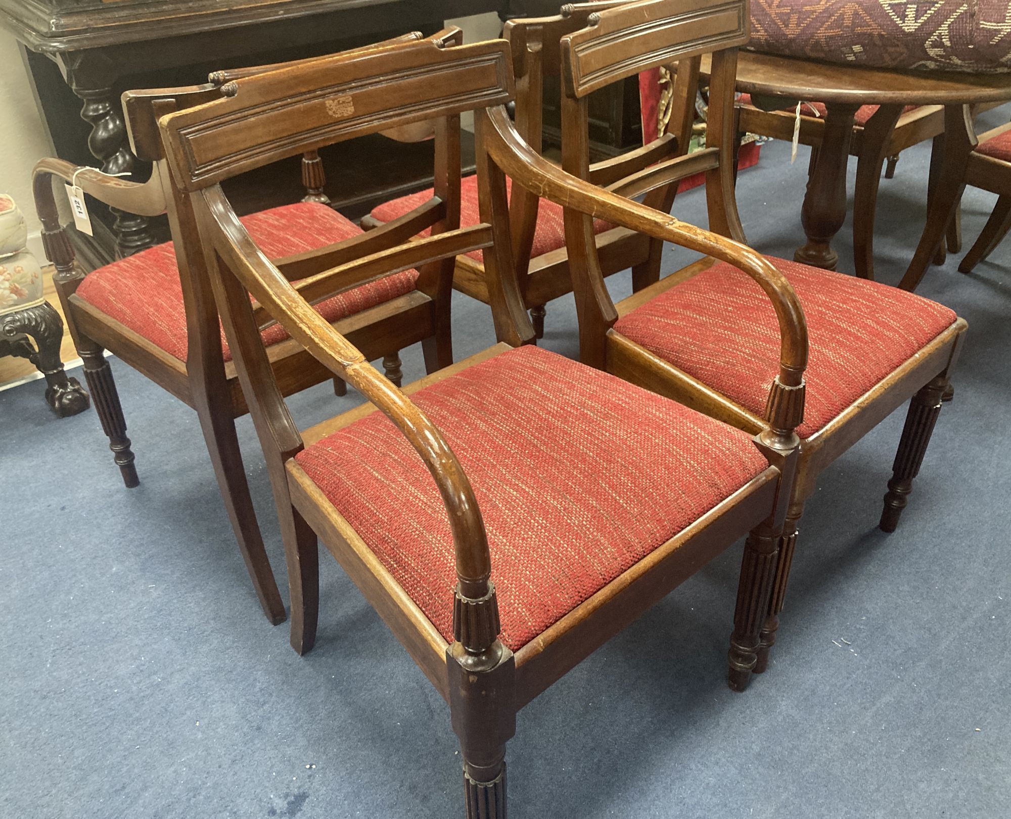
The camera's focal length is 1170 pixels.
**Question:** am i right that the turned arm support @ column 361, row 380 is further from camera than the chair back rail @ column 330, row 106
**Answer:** No.

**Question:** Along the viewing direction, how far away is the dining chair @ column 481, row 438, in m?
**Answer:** 1.400

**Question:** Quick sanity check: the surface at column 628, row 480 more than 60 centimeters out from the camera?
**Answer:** Yes.

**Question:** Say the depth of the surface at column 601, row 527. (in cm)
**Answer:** 128.8

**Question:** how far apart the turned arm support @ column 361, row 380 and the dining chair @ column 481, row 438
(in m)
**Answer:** 0.274

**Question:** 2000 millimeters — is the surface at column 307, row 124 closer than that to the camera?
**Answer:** Yes.

